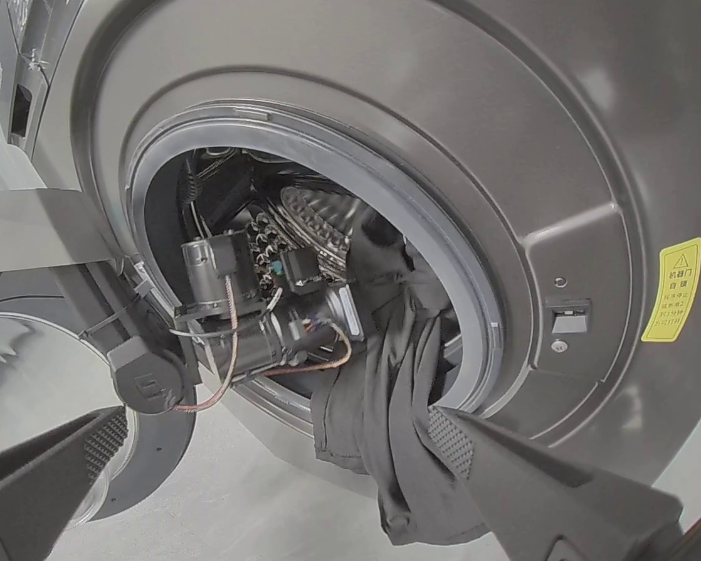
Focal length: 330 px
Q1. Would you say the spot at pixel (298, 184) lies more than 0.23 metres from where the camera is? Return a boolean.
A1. True

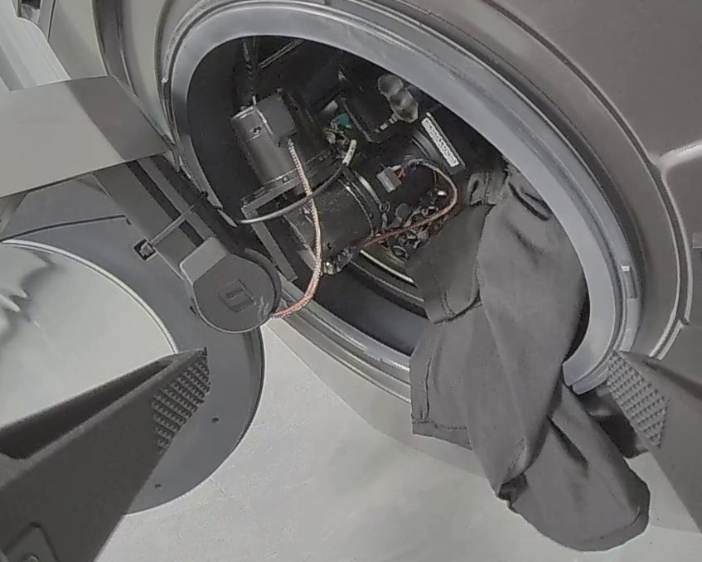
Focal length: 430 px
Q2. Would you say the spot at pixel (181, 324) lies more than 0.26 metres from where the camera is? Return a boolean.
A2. True

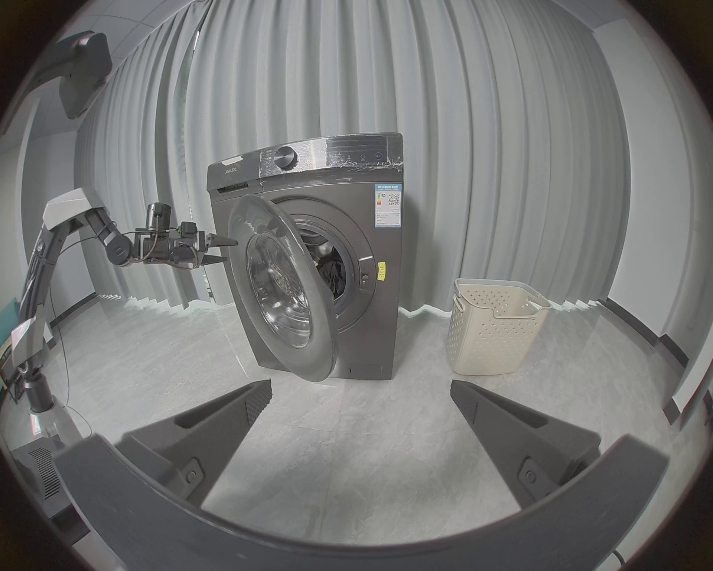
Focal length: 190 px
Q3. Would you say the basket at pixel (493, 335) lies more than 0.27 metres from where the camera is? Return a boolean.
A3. True

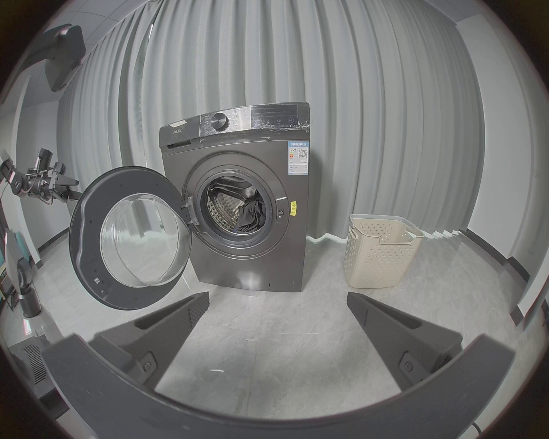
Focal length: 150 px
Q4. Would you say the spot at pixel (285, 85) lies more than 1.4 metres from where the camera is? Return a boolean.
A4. False

